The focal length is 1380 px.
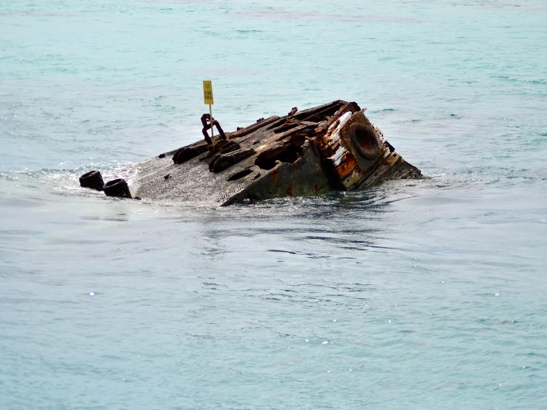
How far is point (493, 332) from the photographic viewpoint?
9.99 meters

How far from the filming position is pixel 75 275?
11667mm

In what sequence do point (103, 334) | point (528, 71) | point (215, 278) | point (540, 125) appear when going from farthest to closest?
point (528, 71) → point (540, 125) → point (215, 278) → point (103, 334)

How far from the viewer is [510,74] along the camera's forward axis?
51667 millimetres

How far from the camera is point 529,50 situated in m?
64.0

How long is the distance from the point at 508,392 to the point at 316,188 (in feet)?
31.9

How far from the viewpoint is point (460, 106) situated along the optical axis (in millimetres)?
39357

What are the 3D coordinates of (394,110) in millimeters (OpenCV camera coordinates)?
(3366, -2637, 38341)

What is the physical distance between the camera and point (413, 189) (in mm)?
19548

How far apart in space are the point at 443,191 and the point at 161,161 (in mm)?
4451

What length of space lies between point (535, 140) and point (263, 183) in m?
13.7

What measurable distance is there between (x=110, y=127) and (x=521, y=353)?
25073 millimetres

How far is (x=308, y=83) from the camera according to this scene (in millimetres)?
48386

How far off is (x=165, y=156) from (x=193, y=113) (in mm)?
17115

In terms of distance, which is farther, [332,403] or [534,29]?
[534,29]

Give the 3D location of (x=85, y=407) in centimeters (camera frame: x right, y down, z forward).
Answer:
(-110, 119, 808)

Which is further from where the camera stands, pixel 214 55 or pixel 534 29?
pixel 534 29

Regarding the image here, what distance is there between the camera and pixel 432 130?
107 feet

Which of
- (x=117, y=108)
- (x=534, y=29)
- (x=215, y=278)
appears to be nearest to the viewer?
(x=215, y=278)

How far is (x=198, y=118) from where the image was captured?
3727cm

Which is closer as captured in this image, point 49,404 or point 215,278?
point 49,404

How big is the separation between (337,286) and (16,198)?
7087mm

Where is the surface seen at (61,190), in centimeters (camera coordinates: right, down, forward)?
(-296, -20, 1924)
